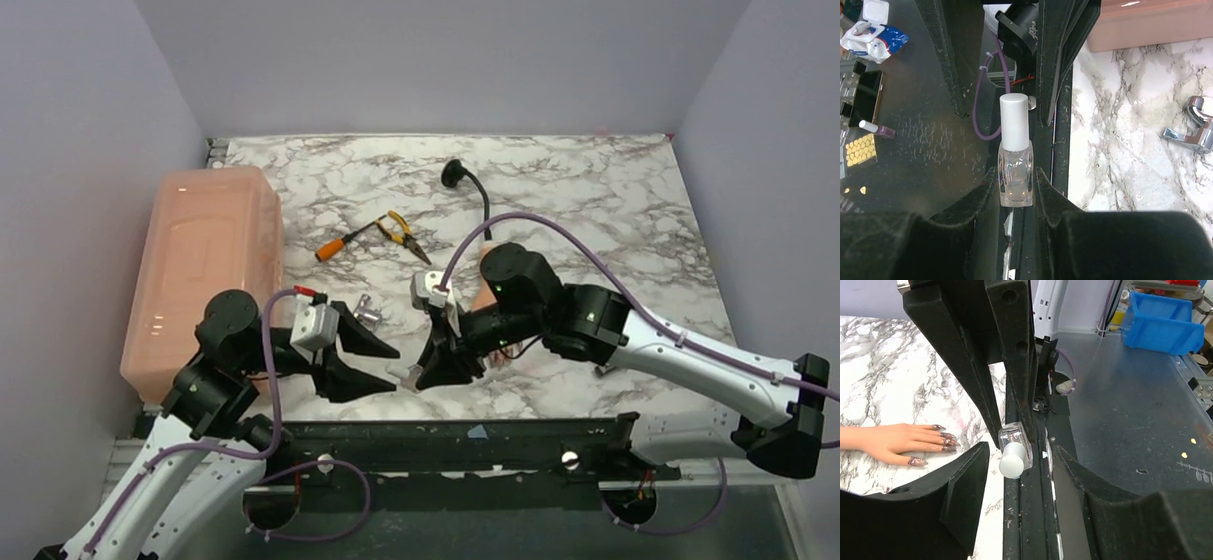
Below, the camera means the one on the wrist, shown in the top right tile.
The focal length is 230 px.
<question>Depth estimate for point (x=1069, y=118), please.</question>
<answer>0.422 meters.</answer>
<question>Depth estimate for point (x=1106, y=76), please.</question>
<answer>0.420 meters.</answer>
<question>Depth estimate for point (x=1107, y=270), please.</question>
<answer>0.029 meters.</answer>
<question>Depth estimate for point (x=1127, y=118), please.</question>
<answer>0.390 meters.</answer>
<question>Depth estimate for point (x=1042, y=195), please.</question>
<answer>0.093 meters.</answer>
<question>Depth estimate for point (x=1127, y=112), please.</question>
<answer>0.392 meters.</answer>
